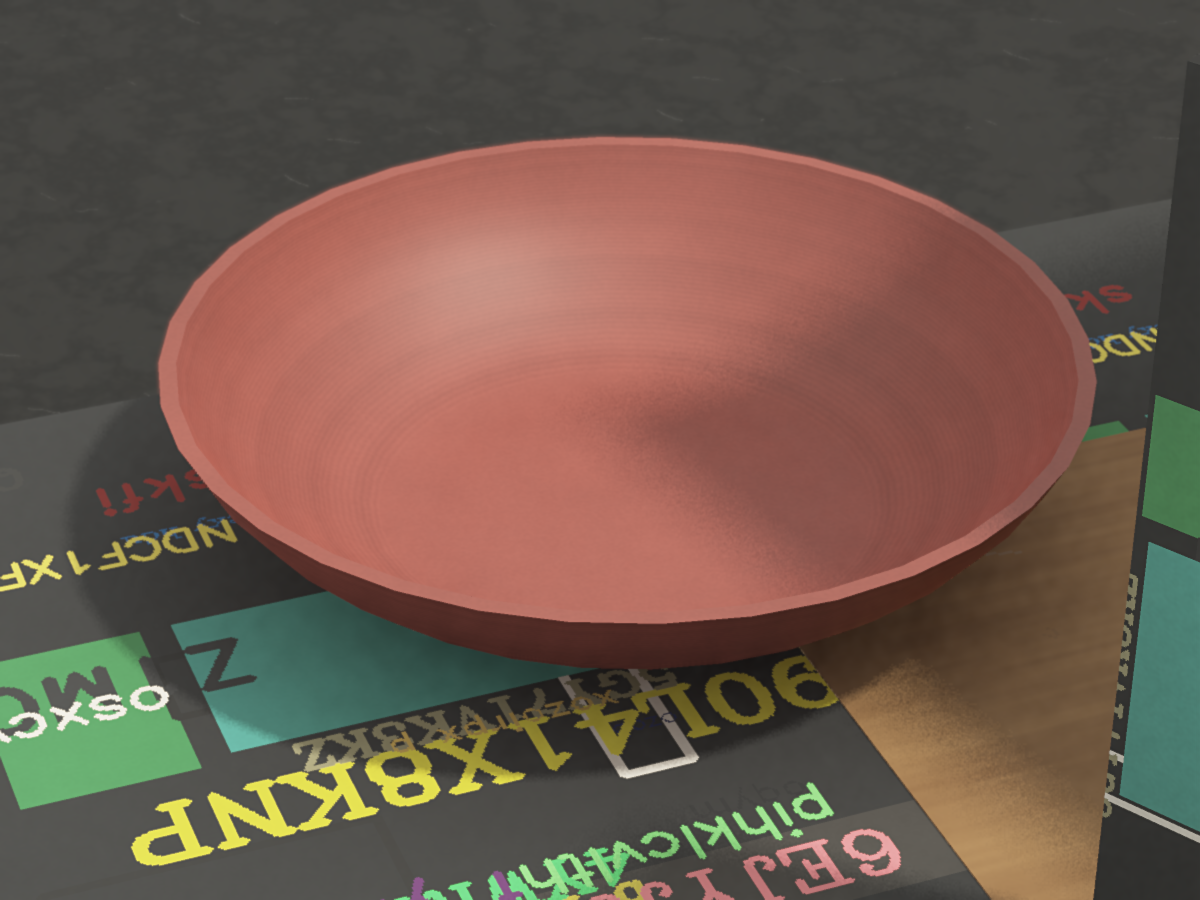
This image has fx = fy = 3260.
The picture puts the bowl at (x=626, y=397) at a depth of 600 millimetres.
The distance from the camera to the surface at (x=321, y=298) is 596 millimetres.
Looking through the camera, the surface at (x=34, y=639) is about 544 millimetres away.
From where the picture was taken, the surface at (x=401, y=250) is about 608 millimetres away.
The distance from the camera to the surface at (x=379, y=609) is 508 millimetres.
